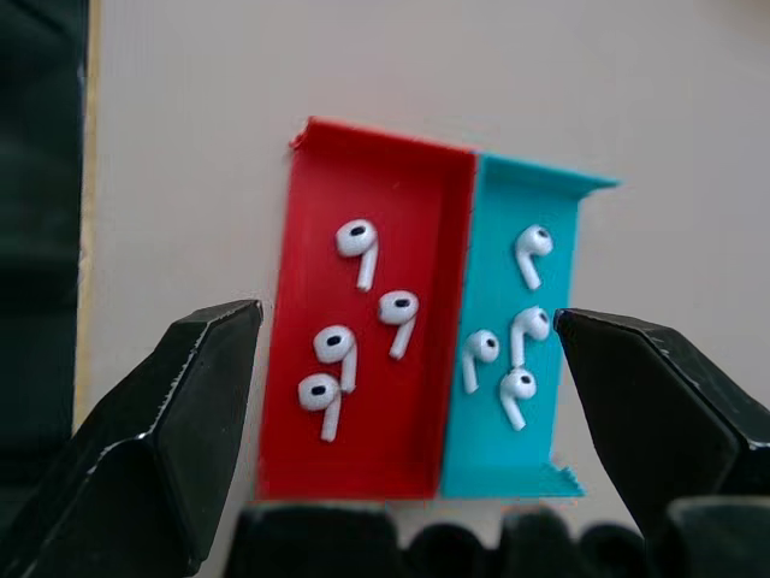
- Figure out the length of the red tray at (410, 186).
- 6.0 inches
